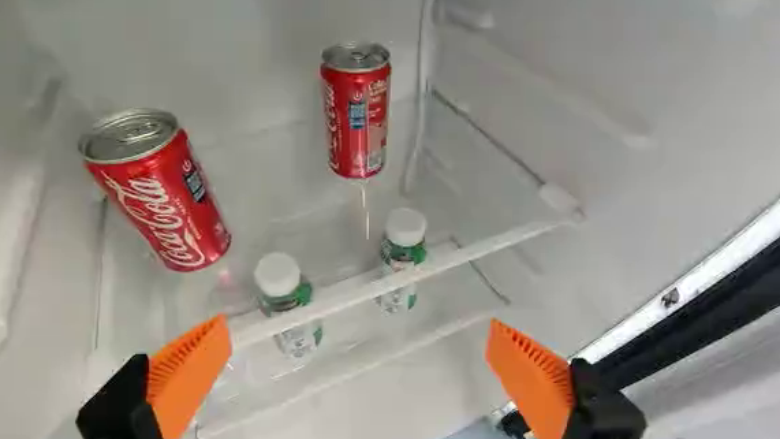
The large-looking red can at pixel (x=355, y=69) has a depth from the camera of 9.5 in.
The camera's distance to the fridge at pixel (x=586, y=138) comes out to 10.5 in.
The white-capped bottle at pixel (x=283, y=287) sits 11.3 in from the camera.
